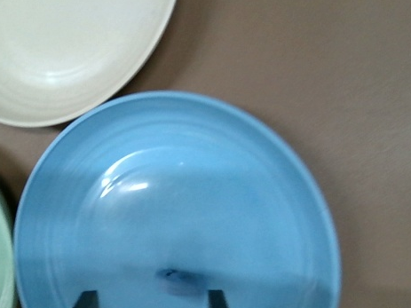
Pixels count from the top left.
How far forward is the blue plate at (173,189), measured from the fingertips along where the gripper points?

61 millimeters.

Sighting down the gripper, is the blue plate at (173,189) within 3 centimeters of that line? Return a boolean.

False

